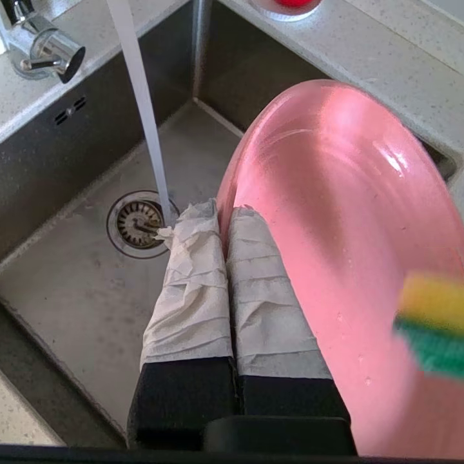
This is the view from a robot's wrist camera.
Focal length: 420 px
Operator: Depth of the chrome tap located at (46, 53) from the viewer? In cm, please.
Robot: Close to 41.4 centimetres.
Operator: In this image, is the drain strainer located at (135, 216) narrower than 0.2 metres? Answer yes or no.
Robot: Yes.
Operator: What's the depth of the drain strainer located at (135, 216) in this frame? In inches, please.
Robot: The drain strainer located at (135, 216) sits about 24.5 inches away.
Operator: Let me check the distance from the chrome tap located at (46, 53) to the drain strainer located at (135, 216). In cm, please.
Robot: About 26.8 centimetres apart.
